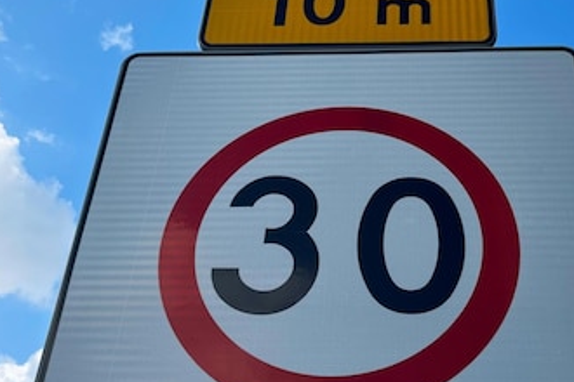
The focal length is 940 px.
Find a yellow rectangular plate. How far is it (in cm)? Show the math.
Pixel: (347, 6)
Opposite edges: (207, 9), (489, 2)
Apparent size = √((489 - 207)² + (9 - 2)²) = 282 px
Actual size ≈ 57.4 cm
Distance = focal length · actual size / apparent size = 940 · 57.4 / 282 = 191.3 cm
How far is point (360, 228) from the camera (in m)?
1.480
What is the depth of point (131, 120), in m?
1.674
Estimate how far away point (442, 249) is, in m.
1.457
